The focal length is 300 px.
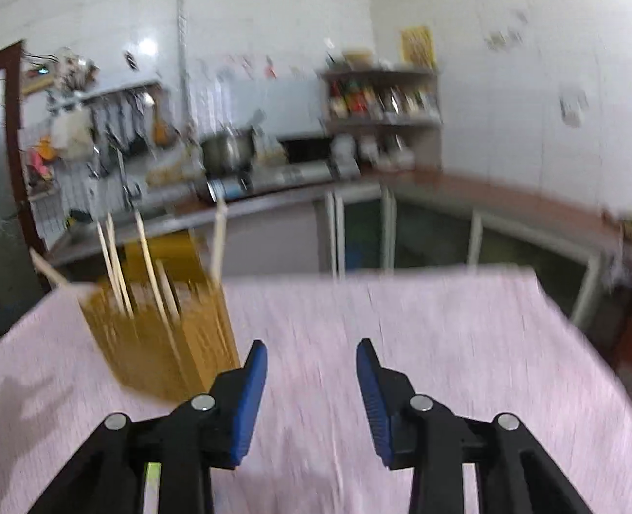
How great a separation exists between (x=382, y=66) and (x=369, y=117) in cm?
32.8

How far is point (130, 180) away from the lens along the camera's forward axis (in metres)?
1.268

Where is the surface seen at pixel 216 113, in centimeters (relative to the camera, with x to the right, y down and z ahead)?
(-53.1, -78.4, 143.0)

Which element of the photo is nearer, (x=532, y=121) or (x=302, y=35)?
(x=532, y=121)

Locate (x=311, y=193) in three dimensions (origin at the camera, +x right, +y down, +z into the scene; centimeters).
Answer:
(-2.0, -26.3, 123.4)

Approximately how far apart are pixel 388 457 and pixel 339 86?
1.949m

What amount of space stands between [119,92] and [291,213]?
3.493 feet

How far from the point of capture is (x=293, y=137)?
1379 mm

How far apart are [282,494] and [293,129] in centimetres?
181.0

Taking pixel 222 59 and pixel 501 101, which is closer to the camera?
pixel 501 101

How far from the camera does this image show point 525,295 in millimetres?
433

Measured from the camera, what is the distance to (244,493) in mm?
199

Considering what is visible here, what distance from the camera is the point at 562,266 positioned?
0.766 m

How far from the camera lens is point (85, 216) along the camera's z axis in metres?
1.148

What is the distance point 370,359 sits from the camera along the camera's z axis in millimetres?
103

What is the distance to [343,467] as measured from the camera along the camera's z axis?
0.224 meters

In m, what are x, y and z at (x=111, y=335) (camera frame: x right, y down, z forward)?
(-0.218, 0.082, 0.258)

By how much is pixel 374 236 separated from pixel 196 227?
0.889m

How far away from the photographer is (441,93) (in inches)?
60.04

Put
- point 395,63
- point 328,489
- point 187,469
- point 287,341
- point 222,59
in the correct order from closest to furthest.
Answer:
point 187,469 < point 328,489 < point 287,341 < point 222,59 < point 395,63

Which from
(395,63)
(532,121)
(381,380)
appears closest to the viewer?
(381,380)

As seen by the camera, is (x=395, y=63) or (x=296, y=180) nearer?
(x=296, y=180)

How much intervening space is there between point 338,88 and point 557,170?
1346mm
